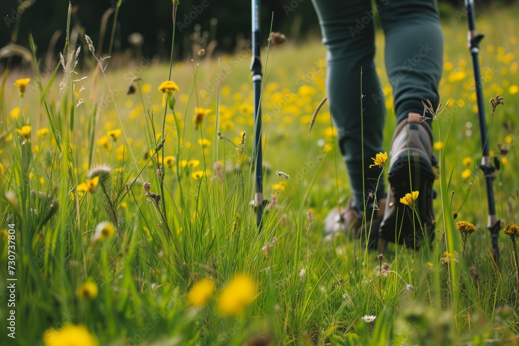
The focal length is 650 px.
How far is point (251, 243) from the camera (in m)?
1.082
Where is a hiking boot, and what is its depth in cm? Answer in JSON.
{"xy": [409, 181], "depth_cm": 120.9}
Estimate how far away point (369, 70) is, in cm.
139.5
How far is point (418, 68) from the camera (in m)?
1.299
